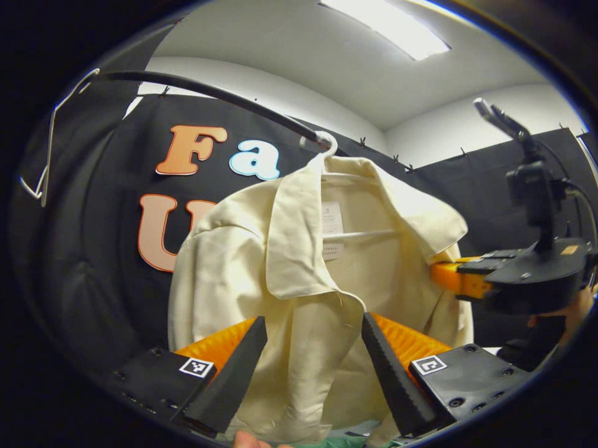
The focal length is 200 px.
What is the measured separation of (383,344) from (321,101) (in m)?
2.238

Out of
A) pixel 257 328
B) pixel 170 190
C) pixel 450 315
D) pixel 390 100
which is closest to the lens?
pixel 257 328

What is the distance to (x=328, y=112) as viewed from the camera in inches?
67.64

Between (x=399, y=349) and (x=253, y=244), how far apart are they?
0.212 meters

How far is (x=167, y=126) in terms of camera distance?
0.692m

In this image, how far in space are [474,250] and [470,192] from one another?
0.458 meters

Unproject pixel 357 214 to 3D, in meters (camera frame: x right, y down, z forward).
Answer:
(0.088, -0.016, 0.289)

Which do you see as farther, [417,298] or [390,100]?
[390,100]

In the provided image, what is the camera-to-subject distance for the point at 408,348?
79mm

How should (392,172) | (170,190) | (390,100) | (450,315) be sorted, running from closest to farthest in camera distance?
(450,315)
(170,190)
(392,172)
(390,100)

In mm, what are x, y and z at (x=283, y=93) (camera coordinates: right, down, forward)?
(-169, -1349, 1449)

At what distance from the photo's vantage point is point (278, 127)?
0.965m

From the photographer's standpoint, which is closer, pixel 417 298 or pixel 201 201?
pixel 417 298

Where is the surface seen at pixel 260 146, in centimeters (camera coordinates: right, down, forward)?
(-19.6, -43.2, 90.2)

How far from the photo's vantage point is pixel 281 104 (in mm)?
1407

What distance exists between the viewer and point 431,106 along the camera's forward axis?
1598 mm

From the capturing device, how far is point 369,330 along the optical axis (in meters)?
0.117

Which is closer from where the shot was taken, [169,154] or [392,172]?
[169,154]

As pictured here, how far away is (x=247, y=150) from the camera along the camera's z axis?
867 millimetres

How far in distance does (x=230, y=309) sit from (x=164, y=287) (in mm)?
580

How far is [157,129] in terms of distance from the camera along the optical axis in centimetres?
66.5

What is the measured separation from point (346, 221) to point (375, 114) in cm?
249.4

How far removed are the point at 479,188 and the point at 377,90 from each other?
62.65 inches
